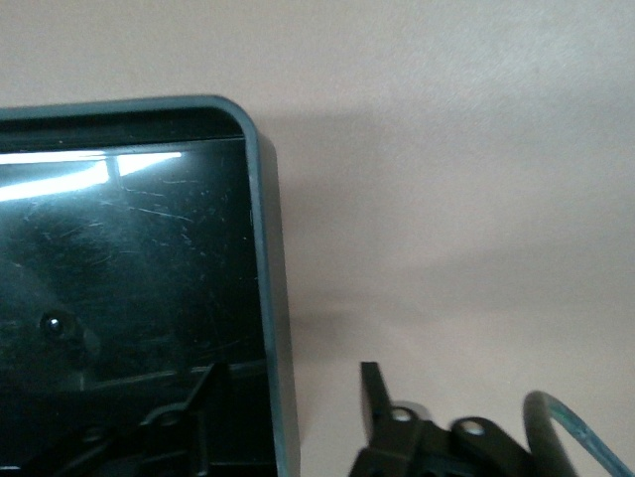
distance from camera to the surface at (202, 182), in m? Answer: 0.223m
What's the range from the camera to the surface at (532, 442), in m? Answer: 0.099m
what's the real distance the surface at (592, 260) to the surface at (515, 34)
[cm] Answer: 14.1cm
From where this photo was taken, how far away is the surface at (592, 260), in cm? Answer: 23.3cm
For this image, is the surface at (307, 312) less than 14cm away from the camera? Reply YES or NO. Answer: NO
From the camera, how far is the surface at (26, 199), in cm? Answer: 23.2cm
